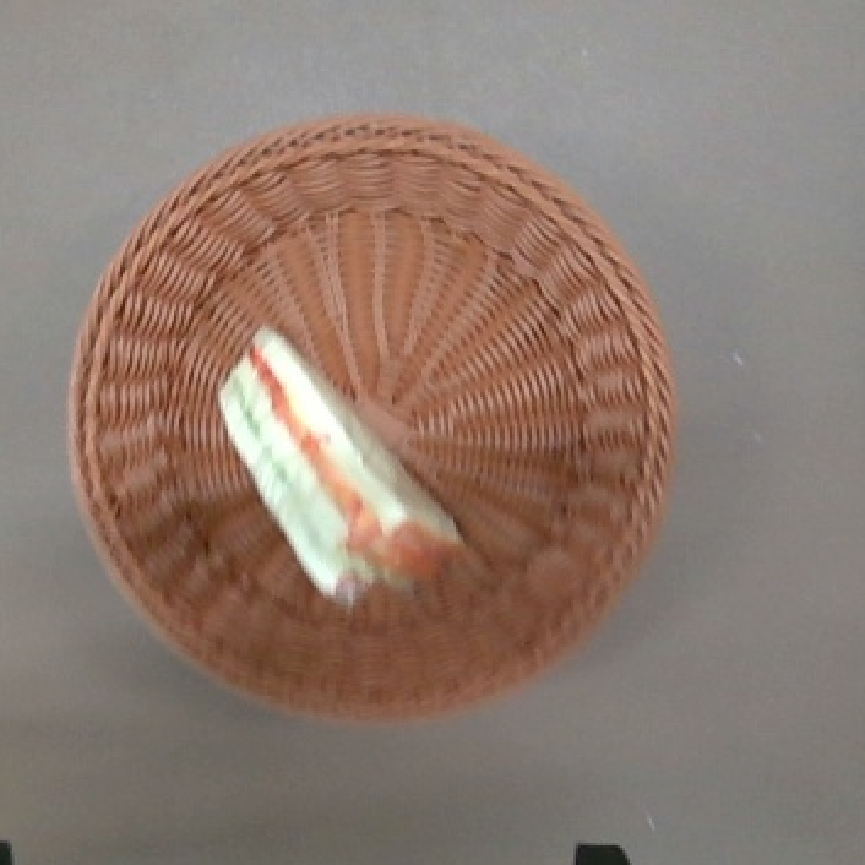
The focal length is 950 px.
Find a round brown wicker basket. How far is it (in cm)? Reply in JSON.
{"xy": [439, 273], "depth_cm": 47.6}
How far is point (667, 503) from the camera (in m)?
0.518
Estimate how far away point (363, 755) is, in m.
0.562
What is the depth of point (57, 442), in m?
0.514
